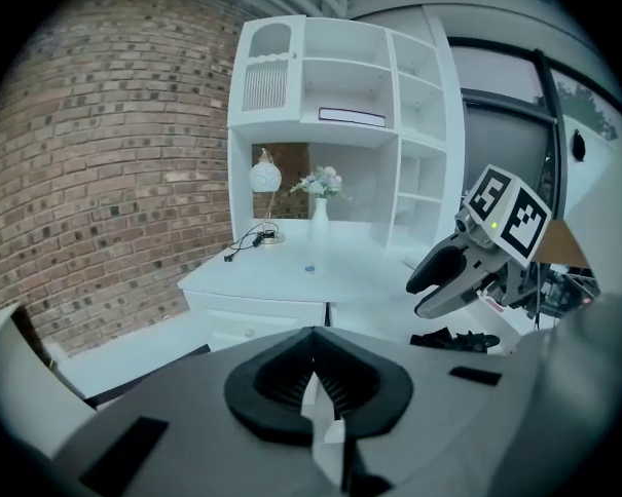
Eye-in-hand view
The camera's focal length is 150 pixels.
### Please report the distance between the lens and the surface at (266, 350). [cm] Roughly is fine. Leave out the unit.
7

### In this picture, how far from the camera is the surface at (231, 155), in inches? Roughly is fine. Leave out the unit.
21

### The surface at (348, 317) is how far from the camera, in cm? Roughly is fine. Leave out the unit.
43

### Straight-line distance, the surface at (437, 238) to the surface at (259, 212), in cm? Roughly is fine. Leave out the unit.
105

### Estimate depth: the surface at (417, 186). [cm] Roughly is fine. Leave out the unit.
76

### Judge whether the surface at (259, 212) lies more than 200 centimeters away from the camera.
no

